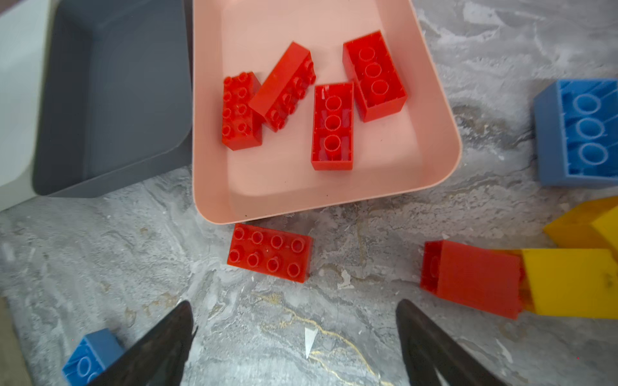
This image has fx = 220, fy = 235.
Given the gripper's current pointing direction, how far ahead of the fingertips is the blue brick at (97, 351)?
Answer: 4.2 centimetres
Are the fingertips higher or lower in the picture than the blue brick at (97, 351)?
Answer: Higher
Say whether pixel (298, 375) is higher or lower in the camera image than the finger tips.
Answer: Lower
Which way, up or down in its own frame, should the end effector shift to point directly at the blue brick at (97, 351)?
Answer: Down
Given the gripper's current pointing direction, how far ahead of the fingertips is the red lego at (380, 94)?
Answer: 12.7 centimetres
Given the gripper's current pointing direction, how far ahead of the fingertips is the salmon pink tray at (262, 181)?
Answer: 11.9 centimetres
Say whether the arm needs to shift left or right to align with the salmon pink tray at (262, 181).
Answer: Left
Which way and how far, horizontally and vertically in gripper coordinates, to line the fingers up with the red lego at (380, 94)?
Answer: Right by 7.3 centimetres / up by 7.3 centimetres
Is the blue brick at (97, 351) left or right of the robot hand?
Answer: Left
